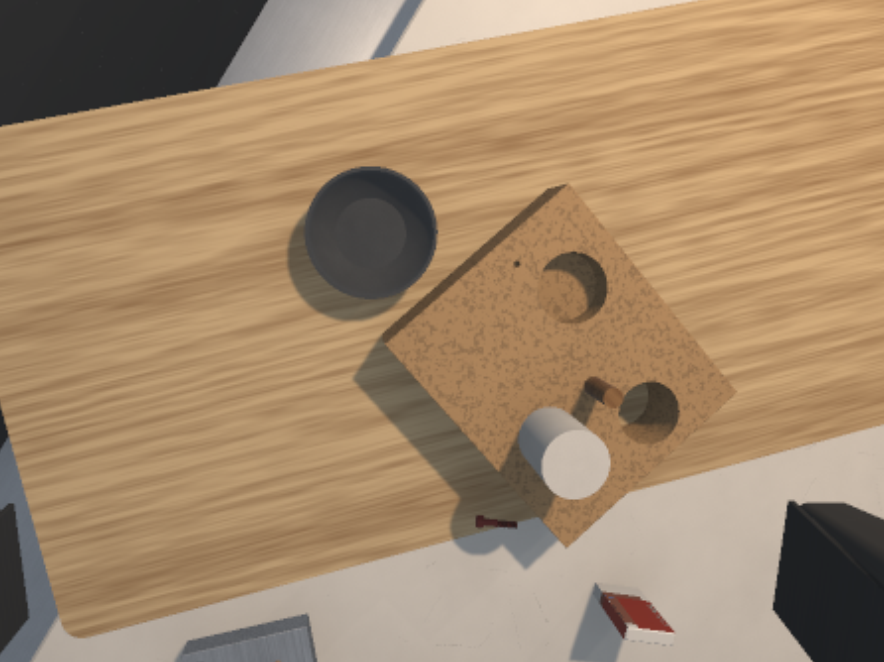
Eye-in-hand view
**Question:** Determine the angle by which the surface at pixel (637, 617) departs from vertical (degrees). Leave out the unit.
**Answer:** 0

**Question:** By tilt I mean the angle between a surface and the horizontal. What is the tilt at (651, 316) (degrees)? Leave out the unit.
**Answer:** 0

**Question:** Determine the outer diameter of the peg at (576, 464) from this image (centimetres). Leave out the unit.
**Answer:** 4

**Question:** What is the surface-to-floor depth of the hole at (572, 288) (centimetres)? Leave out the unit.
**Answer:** 2

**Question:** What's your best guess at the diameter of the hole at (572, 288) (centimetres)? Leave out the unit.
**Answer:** 5

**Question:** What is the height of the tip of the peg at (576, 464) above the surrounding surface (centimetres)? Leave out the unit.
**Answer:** 5

